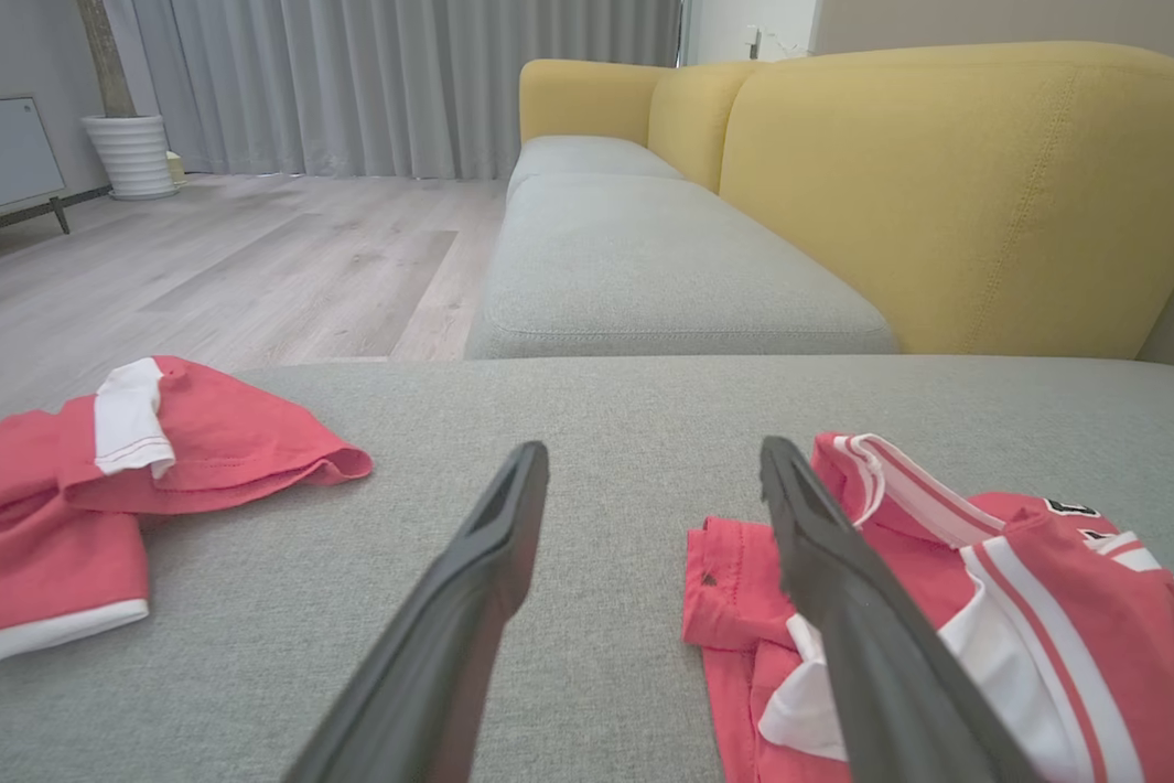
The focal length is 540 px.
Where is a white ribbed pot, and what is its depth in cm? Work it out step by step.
Position in the image: (128, 139)
Endpoints: (103, 161), (167, 147)
Size in pixels = √((167 − 103)² + (161 − 147)²) = 66 px
Actual size ≈ 28.5 cm
Distance from the camera = focal length × actual size / size in pixels = 540 × 28.5 / 66 = 233.2 cm
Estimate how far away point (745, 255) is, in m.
0.820
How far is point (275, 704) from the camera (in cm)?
19.9
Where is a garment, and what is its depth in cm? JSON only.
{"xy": [182, 442], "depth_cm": 27.7}
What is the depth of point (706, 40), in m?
2.704
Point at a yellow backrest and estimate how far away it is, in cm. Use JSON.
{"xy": [990, 178], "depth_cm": 61.7}
